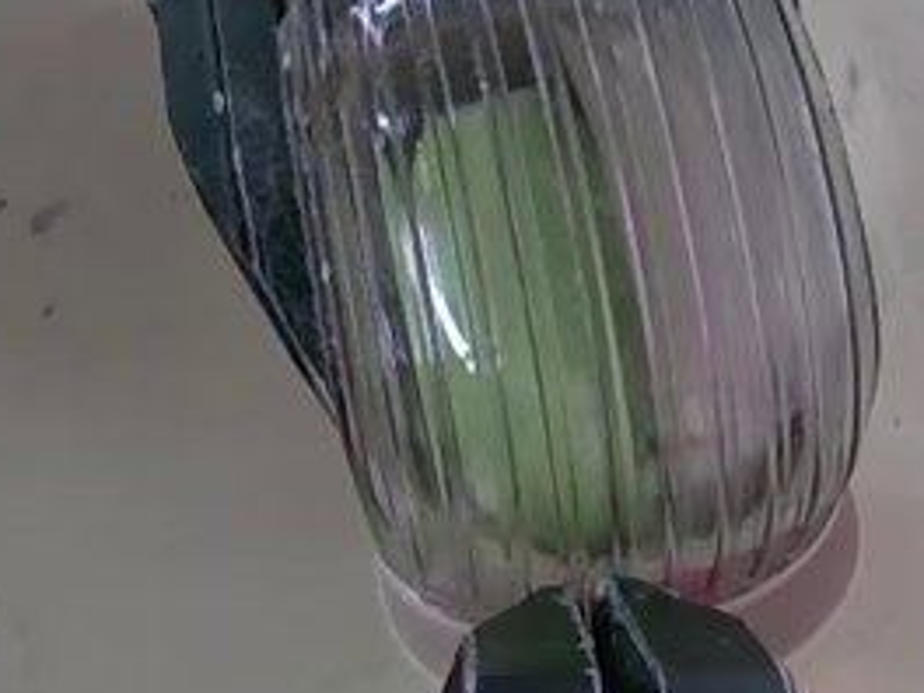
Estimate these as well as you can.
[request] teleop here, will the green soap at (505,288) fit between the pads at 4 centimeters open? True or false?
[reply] True
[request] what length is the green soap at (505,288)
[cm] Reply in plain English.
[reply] I'd put the green soap at (505,288) at 3.8 centimeters.
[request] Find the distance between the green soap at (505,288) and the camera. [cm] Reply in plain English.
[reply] It's about 11.1 centimeters away.
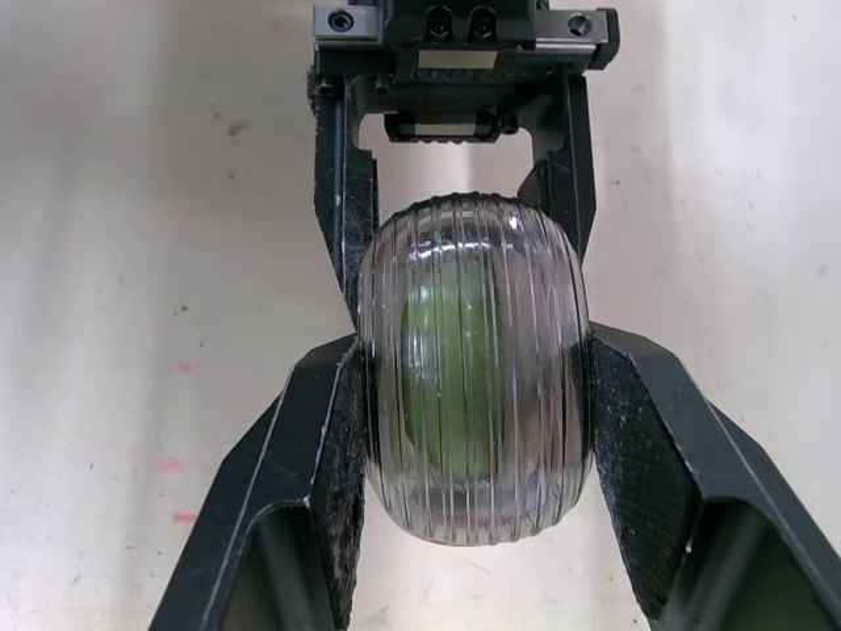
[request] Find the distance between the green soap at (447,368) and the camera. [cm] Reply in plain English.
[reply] It's about 8.6 centimeters away.
